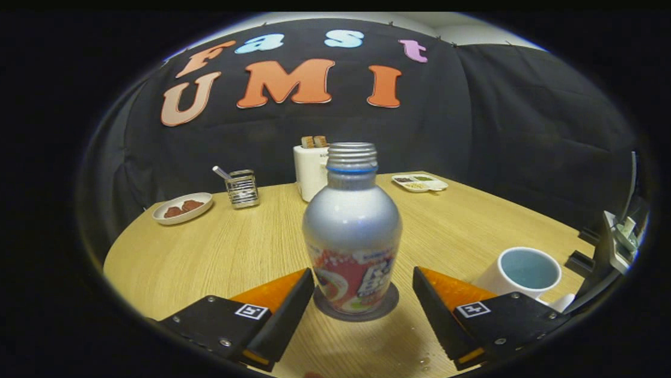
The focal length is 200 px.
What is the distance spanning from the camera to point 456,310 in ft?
0.20

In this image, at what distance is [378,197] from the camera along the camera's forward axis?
0.364 ft

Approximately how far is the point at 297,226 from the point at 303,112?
1.493 ft

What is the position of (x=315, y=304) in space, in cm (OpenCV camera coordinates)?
(-2.3, 12.7, 15.9)

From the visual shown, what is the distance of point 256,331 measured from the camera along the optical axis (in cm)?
5.8

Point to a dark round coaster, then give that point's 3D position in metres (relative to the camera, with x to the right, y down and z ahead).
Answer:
[386,304], at (0.046, 0.125, 0.150)

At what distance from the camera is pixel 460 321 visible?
0.06m

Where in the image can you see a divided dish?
(419, 183)

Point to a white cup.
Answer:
(524,274)

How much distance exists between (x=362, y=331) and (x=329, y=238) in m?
0.12

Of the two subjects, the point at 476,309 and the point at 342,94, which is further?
the point at 342,94

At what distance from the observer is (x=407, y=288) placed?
0.17 m

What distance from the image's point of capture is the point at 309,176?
42.3cm

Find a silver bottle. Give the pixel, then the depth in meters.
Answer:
[352,232], 0.100 meters

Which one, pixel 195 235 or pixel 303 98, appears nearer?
pixel 195 235

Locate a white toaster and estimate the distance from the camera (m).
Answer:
(310,170), 0.420 m

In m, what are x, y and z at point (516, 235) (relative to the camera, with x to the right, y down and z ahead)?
(0.322, 0.088, 0.230)

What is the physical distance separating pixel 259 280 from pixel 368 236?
0.17 meters

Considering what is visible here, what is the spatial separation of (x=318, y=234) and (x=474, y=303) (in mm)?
95

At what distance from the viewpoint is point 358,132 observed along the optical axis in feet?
2.17

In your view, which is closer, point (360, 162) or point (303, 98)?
point (360, 162)

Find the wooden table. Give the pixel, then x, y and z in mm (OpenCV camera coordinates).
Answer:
(220, 250), at (-180, 102, 251)

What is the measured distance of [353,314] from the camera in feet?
0.45
